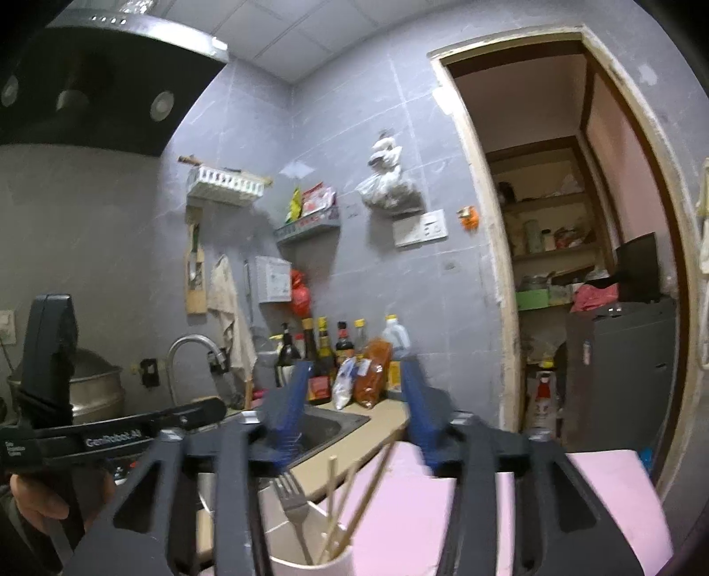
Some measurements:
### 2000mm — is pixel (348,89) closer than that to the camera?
Yes.

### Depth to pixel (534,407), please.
~1308mm.

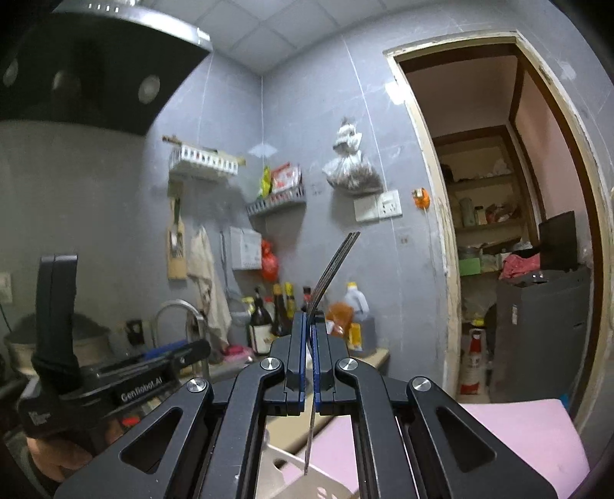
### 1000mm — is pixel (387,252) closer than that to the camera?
Yes.

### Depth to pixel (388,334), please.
~755mm.

